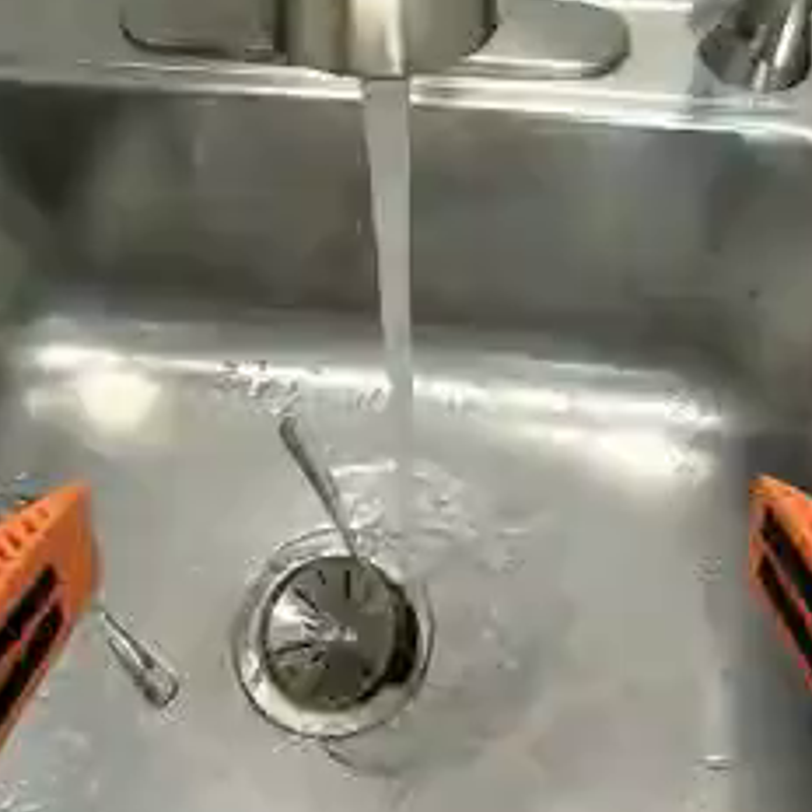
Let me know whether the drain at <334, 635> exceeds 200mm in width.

No

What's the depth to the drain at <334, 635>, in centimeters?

I'd estimate 48.0cm.

